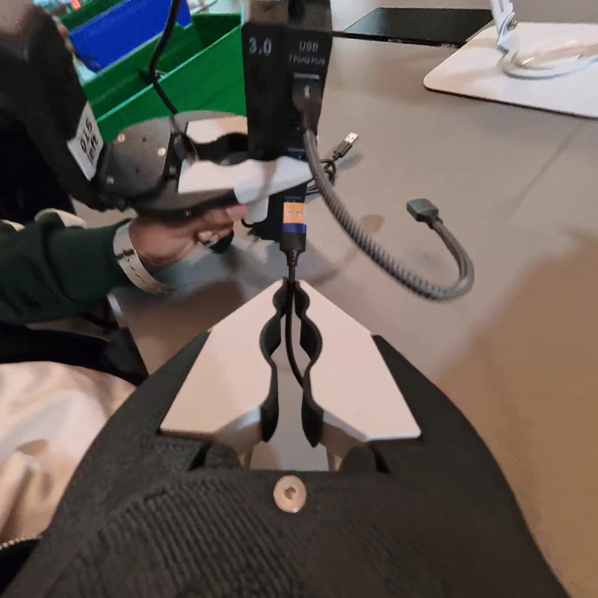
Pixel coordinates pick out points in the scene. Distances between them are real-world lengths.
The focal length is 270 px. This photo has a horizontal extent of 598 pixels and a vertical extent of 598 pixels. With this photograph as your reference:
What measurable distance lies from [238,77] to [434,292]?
0.478 metres

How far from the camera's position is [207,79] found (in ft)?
1.290

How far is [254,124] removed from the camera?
17.5cm

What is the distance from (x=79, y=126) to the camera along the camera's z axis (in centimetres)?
17.3

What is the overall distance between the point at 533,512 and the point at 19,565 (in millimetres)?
302

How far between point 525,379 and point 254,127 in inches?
9.33

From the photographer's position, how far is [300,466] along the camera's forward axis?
7.20 inches

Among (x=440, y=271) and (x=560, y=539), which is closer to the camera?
(x=560, y=539)

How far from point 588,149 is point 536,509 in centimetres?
30.6

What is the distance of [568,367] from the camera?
6.93 inches

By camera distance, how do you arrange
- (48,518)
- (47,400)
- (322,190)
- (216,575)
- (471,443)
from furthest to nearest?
(47,400)
(48,518)
(322,190)
(471,443)
(216,575)

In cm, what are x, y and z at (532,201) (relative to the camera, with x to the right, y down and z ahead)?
(20.3, -8.5, 24.6)

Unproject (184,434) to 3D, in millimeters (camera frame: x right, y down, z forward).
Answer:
(-27, 32, 62)

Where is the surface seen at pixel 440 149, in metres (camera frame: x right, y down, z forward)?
(0.155, -0.165, 0.310)

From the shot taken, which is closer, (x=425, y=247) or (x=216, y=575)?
(x=216, y=575)

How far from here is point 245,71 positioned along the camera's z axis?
0.150m

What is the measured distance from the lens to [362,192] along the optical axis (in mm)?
306

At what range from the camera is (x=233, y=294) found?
0.276 meters

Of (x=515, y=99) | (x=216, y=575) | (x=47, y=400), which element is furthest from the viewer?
(x=515, y=99)

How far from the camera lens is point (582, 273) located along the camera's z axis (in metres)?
0.204

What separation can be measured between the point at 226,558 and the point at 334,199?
0.400 ft

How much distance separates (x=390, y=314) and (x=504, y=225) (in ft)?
0.418

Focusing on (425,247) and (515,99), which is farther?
(515,99)
